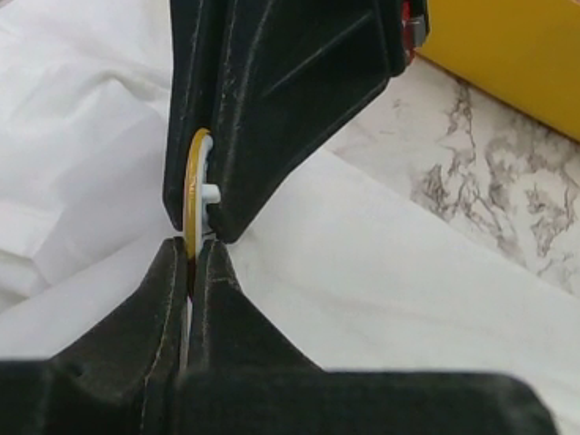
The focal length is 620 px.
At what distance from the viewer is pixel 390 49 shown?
184 millimetres

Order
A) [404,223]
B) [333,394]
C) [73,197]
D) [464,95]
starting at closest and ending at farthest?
[333,394], [73,197], [404,223], [464,95]

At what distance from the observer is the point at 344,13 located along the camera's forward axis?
0.170 meters

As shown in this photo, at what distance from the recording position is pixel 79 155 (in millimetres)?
388

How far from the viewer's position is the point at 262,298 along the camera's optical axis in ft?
1.235

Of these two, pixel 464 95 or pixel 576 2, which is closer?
pixel 576 2

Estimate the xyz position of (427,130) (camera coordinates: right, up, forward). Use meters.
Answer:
(0.114, 0.074, 0.527)

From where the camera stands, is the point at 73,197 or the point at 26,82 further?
the point at 26,82

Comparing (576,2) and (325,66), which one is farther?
(576,2)

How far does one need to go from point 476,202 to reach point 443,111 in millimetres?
98

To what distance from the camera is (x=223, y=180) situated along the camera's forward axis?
14.9cm

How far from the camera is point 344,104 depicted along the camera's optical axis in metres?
0.183

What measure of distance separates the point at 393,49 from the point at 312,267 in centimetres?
23.4

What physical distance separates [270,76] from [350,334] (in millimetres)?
256

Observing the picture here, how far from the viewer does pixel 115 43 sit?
0.460 meters

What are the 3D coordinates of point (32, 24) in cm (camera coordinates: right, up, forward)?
(-19.4, 14.5, 43.8)

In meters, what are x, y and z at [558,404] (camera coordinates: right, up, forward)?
(0.166, -0.115, 0.409)

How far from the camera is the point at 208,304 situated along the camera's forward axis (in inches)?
3.98

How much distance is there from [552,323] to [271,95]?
357 mm

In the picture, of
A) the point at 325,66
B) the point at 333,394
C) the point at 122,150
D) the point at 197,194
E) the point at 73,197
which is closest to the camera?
the point at 333,394

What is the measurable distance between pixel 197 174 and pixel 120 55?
34.3cm

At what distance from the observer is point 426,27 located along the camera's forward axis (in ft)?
0.635

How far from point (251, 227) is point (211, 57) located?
0.249 m
